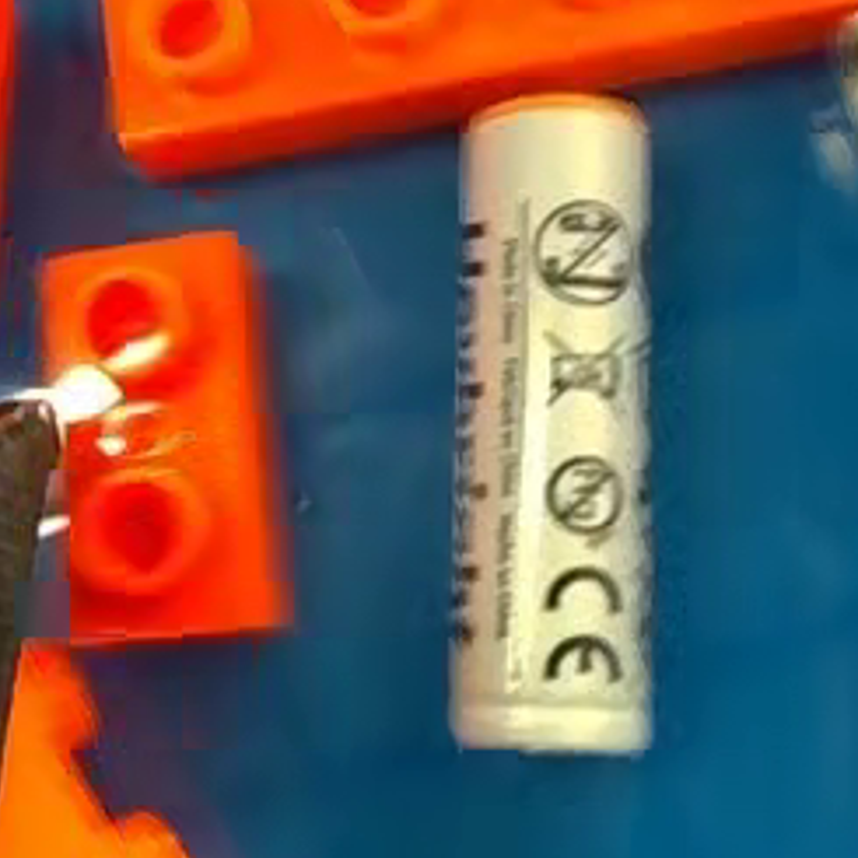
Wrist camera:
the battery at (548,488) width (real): 14 millimeters
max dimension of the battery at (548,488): 50 millimeters
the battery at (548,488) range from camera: 104 millimeters
